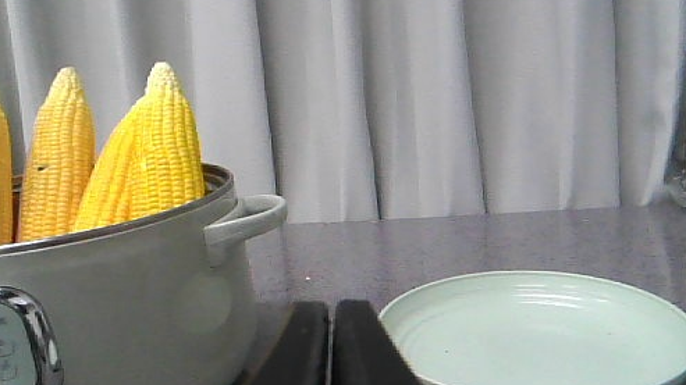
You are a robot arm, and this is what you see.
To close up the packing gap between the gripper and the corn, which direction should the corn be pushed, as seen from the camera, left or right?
right
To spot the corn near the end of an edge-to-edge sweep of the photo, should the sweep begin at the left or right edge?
right
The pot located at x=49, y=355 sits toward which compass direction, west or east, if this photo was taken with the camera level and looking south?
east
